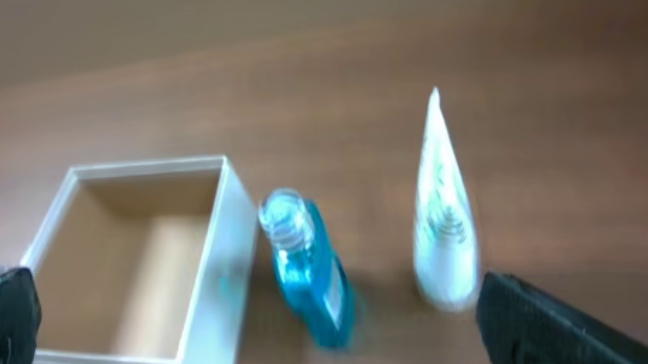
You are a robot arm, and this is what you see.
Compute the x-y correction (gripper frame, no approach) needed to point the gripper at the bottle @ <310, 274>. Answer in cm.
2.6 to the right / 15.1 down
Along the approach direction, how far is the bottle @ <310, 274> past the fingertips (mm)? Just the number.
169
